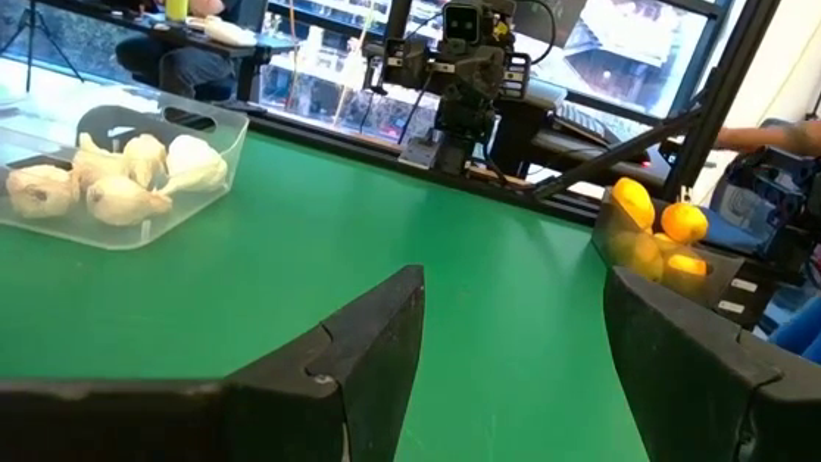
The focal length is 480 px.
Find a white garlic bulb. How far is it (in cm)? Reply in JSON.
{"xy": [44, 192], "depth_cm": 35.4}
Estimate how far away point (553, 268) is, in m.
0.592
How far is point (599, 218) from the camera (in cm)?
72.2
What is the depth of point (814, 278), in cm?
83.9
